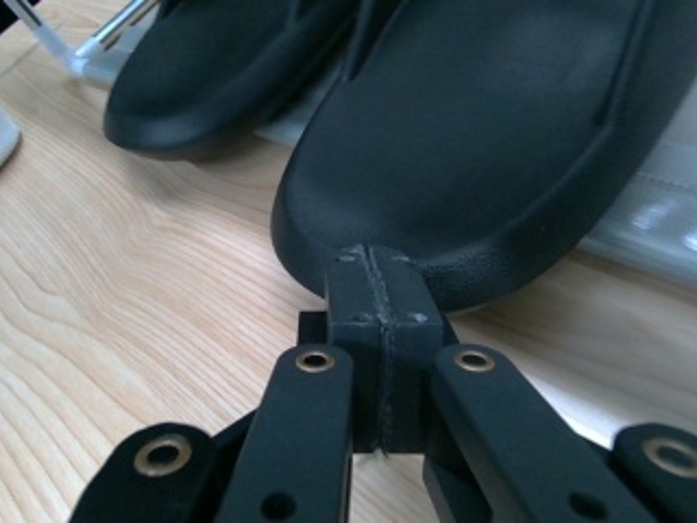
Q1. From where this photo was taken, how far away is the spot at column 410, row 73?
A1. 16.6 centimeters

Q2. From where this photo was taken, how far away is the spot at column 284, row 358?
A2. 7.2 centimeters

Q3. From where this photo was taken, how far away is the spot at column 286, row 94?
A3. 18.8 centimeters

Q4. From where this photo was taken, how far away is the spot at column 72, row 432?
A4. 16.0 centimeters

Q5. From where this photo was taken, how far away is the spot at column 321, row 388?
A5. 6.6 centimeters

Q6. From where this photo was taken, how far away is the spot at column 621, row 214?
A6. 13.9 centimeters

